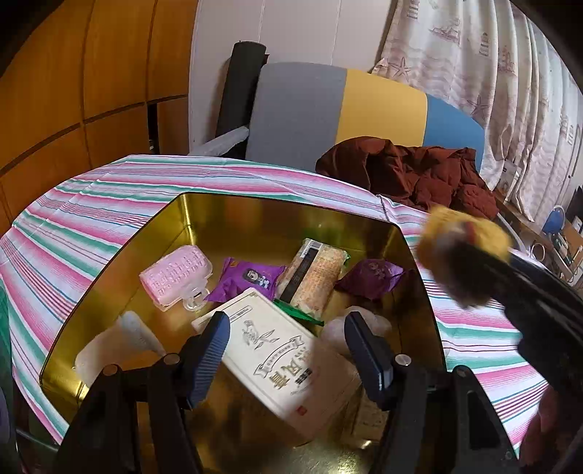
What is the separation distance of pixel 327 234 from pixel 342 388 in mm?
197

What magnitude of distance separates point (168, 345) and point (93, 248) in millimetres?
212

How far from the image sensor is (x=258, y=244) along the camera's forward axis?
273mm

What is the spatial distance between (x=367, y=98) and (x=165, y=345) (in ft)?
3.360

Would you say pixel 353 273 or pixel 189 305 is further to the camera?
pixel 353 273

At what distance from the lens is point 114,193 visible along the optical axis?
357 millimetres

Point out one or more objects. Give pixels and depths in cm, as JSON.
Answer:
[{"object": "gold tin", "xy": [109, 276], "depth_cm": 15.4}]

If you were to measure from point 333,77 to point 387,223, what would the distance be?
0.859 m

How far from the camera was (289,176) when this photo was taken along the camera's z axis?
0.430m

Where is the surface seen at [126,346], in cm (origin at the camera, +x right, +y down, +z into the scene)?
(-11.0, 6.3, 11.5)

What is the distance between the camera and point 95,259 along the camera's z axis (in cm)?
22.2

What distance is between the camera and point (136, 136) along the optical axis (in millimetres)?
755

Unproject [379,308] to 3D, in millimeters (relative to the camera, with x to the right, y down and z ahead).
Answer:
(97, 56, 214)

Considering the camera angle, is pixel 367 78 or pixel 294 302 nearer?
pixel 294 302

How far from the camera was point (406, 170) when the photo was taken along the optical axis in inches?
31.00

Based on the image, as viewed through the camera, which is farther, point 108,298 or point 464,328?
point 464,328

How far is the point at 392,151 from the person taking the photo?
0.477 metres

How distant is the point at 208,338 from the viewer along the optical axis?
8.9 cm
